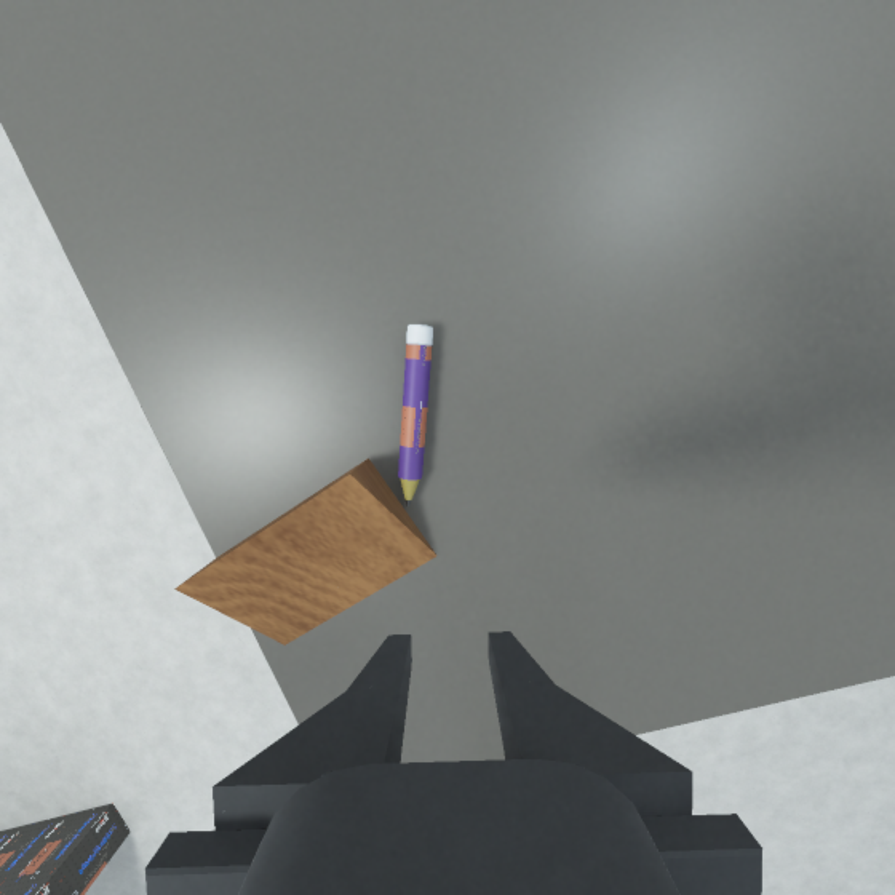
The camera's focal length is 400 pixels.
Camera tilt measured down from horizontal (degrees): 78
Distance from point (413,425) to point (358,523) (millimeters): 69
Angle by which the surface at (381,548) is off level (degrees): 26
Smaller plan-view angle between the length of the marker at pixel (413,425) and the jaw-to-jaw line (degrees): 84
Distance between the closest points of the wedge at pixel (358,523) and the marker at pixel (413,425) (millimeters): 5
